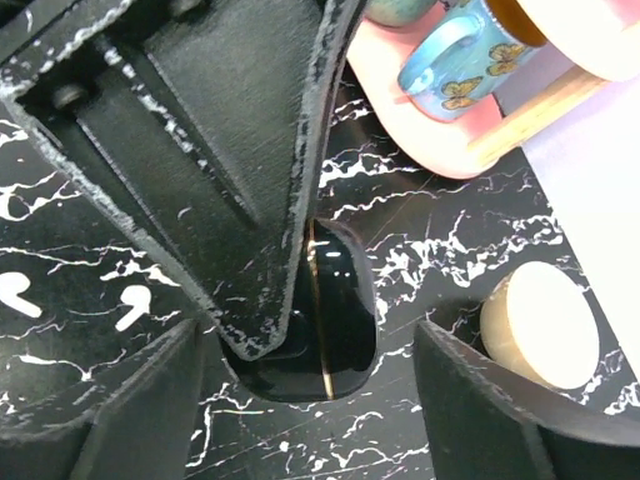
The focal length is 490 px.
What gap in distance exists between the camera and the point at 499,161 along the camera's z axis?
59.7 centimetres

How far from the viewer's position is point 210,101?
10.1 centimetres

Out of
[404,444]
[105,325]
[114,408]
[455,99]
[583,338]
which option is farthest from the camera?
[455,99]

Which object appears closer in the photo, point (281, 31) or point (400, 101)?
point (281, 31)

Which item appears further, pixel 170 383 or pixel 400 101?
pixel 400 101

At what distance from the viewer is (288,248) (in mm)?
112

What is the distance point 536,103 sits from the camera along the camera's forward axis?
1.478ft

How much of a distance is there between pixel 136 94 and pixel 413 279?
1.275 ft

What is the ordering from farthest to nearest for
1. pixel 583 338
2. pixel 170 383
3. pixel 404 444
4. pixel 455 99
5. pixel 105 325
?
pixel 455 99
pixel 583 338
pixel 404 444
pixel 105 325
pixel 170 383

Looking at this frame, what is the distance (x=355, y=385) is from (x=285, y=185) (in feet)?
0.205

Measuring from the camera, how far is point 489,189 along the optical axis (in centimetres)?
56.6

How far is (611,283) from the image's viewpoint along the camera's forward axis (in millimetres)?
574

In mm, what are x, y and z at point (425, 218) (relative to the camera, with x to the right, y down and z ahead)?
(106, -22, 497)

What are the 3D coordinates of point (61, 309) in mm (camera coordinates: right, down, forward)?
(-164, 44, 305)

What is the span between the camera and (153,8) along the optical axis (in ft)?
0.290

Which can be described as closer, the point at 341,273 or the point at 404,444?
the point at 341,273

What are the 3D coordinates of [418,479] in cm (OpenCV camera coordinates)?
(7.8, 19.0, 37.8)

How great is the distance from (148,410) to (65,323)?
0.798ft

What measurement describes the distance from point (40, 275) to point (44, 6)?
0.266m

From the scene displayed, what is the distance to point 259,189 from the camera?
0.352 feet

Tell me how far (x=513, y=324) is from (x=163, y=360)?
0.363m

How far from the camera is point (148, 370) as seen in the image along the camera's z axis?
0.333 ft

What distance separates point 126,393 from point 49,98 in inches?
2.31
